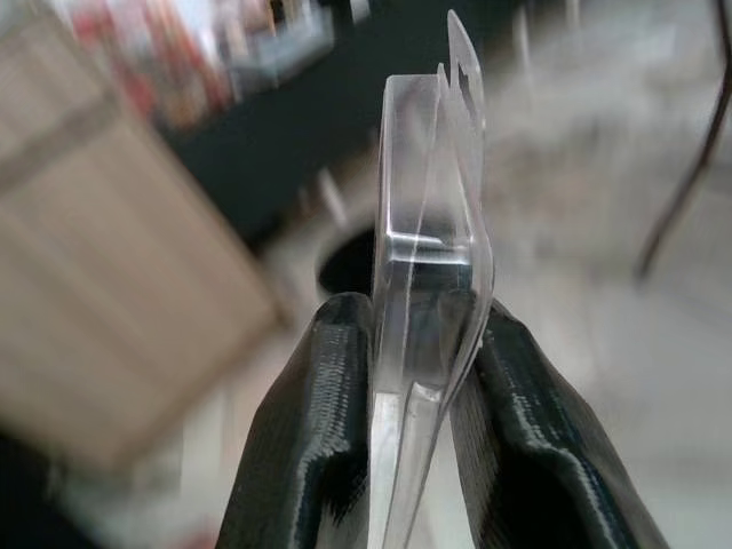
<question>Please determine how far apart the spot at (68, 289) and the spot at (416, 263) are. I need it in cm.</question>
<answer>around 102.5 cm</answer>
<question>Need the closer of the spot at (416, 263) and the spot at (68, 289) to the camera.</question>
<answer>the spot at (416, 263)</answer>
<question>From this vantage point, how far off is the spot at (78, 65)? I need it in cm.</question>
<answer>around 84.0 cm</answer>
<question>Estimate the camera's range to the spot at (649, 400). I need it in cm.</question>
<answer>around 84.2 cm</answer>
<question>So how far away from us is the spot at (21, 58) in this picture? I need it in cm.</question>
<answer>around 80.7 cm</answer>
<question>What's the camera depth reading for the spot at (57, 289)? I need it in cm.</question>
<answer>around 89.7 cm</answer>
